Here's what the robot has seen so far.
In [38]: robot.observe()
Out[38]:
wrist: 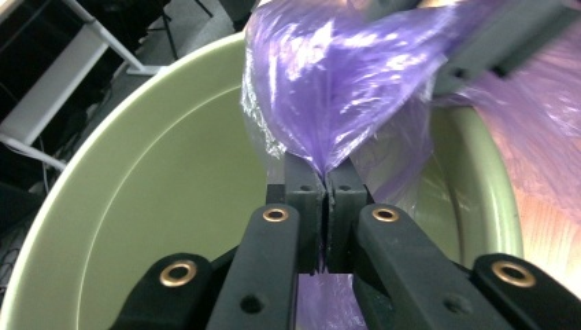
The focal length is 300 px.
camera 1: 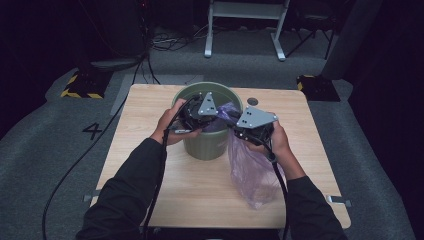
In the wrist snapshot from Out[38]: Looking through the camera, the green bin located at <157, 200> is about 21 centimetres away.
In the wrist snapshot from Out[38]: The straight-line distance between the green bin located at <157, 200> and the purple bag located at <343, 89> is 17 centimetres.
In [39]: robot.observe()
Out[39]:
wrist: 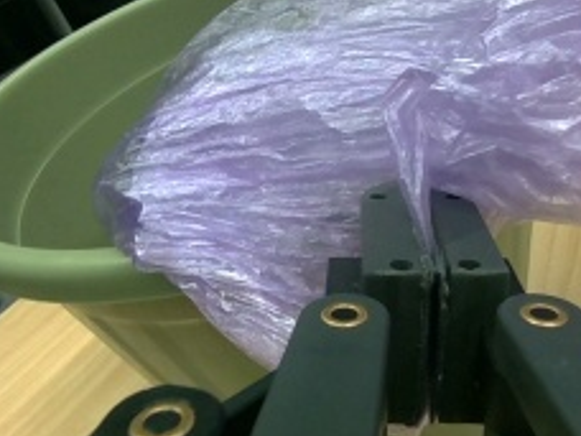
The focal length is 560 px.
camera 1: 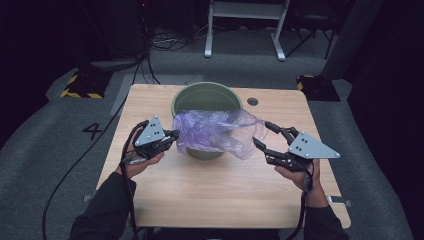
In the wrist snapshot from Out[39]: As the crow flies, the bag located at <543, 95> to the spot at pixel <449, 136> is 2 centimetres.
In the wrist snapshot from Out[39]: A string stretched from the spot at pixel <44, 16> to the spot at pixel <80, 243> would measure 208 centimetres.
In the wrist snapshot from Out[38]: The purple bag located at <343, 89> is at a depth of 10 centimetres.
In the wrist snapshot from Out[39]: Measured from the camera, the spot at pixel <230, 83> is 13 centimetres away.
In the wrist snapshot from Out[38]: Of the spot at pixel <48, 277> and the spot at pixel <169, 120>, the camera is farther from the spot at pixel <169, 120>.
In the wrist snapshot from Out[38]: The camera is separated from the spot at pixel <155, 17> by 204 centimetres.
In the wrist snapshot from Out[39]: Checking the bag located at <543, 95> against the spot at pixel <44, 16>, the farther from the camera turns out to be the spot at pixel <44, 16>.
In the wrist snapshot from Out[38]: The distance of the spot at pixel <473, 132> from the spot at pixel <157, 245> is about 20 centimetres.
